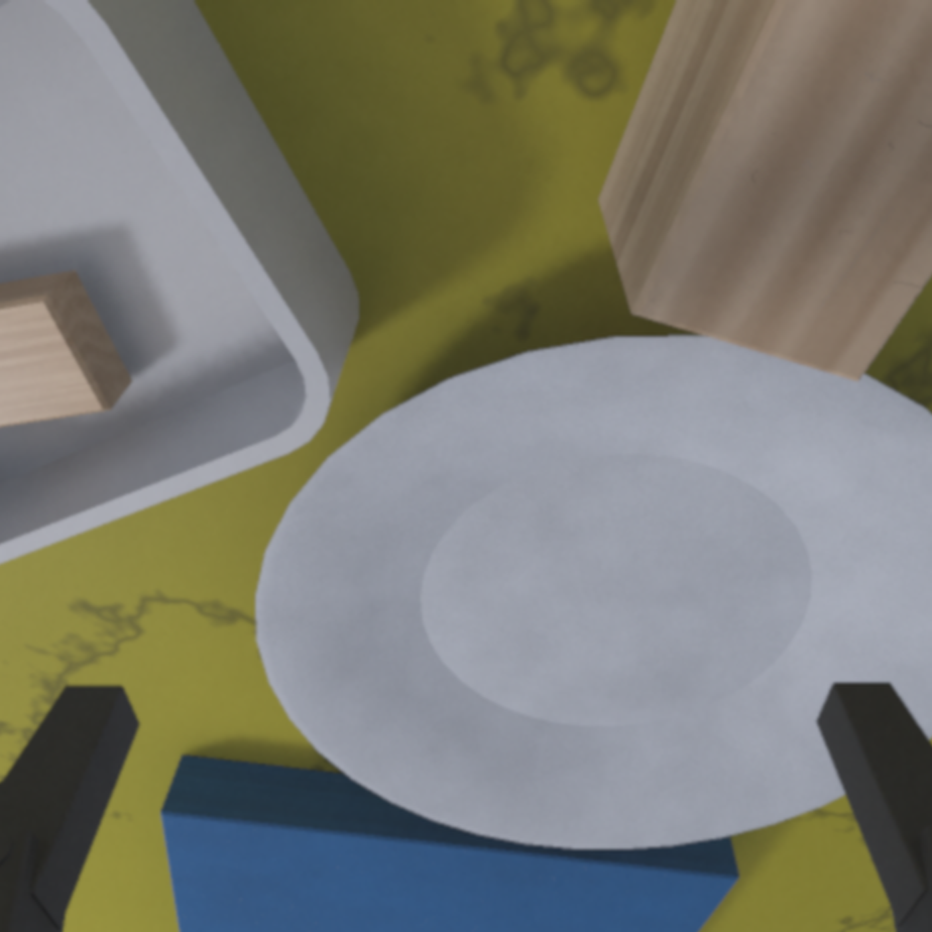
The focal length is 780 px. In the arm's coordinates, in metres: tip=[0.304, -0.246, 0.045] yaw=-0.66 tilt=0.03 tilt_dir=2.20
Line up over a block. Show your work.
Block: at (823, 159)
Where the gripper would land: (487, 425)
Error right in the picture ≈ 0.043 m
Error up in the picture ≈ 0.067 m
Picture right, in the arm's axes = (cos(yaw), sin(yaw)) = (cos(-0.66), sin(-0.66)) = (0.790, -0.613)
Picture up, in the arm's axes = (-sin(yaw), cos(yaw)) = (0.613, 0.790)
Move = error right × picture right + error up × picture up = 0.043 × (0.790, -0.613) + 0.067 × (0.613, 0.790) = (0.075, 0.027) m
New position = tip + move = (0.304, -0.246) + (0.075, 0.027) = (0.379, -0.219) m
Length of the move = √(0.075² + 0.027²) = 0.080 m
Lined up already (within 0.02 m)? 0.080 ≥ 0.02, so no
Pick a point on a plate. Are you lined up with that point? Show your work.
Plate: at (629, 589)
Where the gripper would land: (487, 425)
Error right in the picture ≈ 0.039 m
Error up in the picture ≈ -0.061 m
Picture right, in the arm's axes = (cos(yaw), sin(yaw)) = (cos(-0.66), sin(-0.66)) = (0.790, -0.613)
Picture up, in the arm's axes = (-sin(yaw), cos(yaw)) = (0.613, 0.790)
Move = error right × picture right + error up × picture up = 0.039 × (0.790, -0.613) + (-0.061) × (0.613, 0.790) = (-0.007, -0.072) m
New position = tip + move = (0.304, -0.246) + (-0.007, -0.072) = (0.297, -0.318) m
Length of the move = √((-0.007)² + (-0.072)²) = 0.072 m
Lined up (within 0.02 m)? 0.072 ≥ 0.02, so no
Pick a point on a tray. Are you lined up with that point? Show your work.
Tray: at (58, 187)
Where the gripper would land: (487, 425)
Error right in the picture ≈ -0.086 m
Error up in the picture ≈ 0.047 m
Picture right, in the arm's axes = (cos(yaw), sin(yaw)) = (cos(-0.66), sin(-0.66)) = (0.790, -0.613)
Picture up, in the arm's axes = (-sin(yaw), cos(yaw)) = (0.613, 0.790)
Move = error right × picture right + error up × picture up = -0.086 × (0.790, -0.613) + 0.047 × (0.613, 0.790) = (-0.039, 0.090) m
New position = tip + move = (0.304, -0.246) + (-0.039, 0.090) = (0.265, -0.156) m
Length of the move = √((-0.039)² + 0.090²) = 0.098 m
Lined up (within 0.02 m)? 0.098 ≥ 0.02, so no
